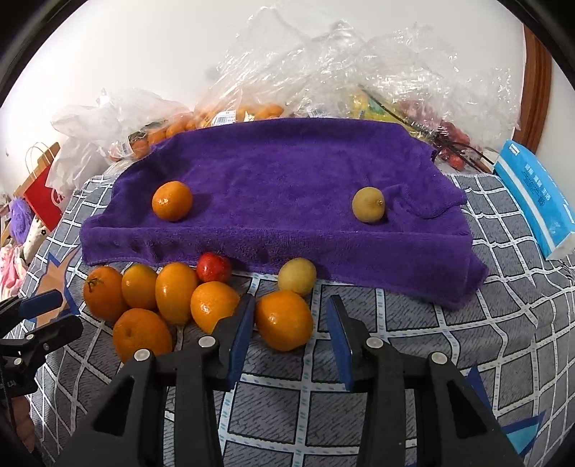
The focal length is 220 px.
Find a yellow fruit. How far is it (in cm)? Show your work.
Position in the image: (296, 276)
Edges: (280, 270), (315, 280)
Apparent size = √((315 - 280)² + (280 - 270)²) = 36 px
True size ≈ 2.2 cm
Distance = focal length · true size / apparent size = 220 · 2.2 / 36 = 13.4 cm
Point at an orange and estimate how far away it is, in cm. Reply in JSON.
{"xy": [284, 322], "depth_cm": 10.4}
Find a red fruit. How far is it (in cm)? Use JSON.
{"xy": [214, 266], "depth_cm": 13.5}
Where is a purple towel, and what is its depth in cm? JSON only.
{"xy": [274, 187], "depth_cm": 21.3}
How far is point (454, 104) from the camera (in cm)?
20.7
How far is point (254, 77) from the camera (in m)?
0.287
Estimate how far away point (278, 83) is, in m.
0.291
